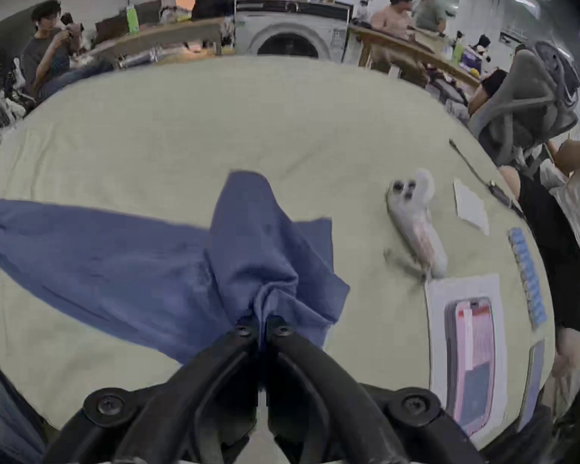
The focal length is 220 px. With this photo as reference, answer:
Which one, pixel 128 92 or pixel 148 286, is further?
pixel 128 92

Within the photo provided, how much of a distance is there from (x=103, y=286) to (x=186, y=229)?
0.100m

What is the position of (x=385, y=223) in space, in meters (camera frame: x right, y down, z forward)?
(0.114, -0.009, 0.243)

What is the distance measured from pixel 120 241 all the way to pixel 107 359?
11.8 cm

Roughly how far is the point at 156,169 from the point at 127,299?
186mm

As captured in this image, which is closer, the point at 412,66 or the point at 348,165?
the point at 348,165

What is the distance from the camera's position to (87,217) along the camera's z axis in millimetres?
182

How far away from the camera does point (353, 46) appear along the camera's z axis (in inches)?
33.75

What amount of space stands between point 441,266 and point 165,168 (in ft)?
1.178

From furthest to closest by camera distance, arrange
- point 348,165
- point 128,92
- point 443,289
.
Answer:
point 128,92 > point 348,165 > point 443,289

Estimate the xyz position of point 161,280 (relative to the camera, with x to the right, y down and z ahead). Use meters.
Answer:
(-0.105, 0.042, 0.154)

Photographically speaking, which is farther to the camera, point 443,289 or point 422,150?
point 422,150

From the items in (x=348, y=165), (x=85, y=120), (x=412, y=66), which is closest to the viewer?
(x=348, y=165)

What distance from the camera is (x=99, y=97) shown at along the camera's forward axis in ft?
1.365

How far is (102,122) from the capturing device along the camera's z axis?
316 mm

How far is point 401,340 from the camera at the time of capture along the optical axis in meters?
0.172

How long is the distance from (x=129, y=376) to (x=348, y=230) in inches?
10.00

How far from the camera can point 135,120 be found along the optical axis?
12.58 inches

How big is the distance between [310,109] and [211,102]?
0.203 m

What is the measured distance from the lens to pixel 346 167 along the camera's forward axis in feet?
0.942

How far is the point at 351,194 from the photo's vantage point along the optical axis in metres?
0.260

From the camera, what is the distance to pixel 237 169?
26.1cm

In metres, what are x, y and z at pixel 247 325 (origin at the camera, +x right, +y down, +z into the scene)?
(-0.020, 0.045, 0.096)
